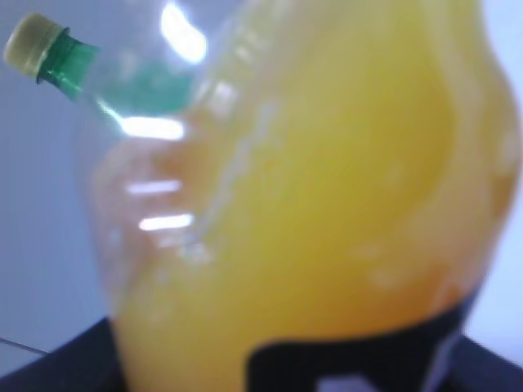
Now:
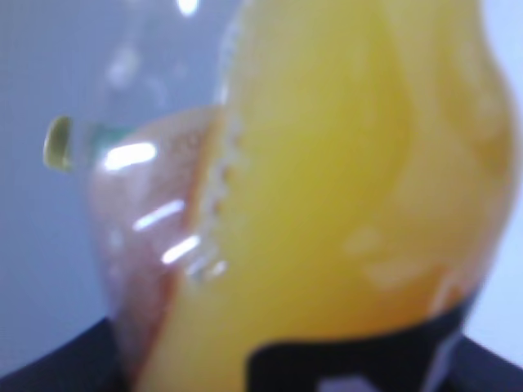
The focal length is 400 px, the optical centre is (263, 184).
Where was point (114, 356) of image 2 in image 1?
on the gripper
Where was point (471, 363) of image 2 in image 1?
on the gripper
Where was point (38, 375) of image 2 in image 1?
on the gripper
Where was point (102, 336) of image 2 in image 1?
on the gripper
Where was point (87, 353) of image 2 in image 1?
on the gripper
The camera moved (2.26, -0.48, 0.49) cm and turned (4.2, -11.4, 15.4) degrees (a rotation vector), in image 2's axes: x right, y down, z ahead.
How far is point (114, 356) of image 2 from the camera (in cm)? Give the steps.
In image 1: it moves with the camera, so can't triangulate
Depth ≈ 7.2 cm
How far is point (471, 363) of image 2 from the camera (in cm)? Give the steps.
In image 1: it moves with the camera, so can't triangulate
Depth ≈ 6.9 cm
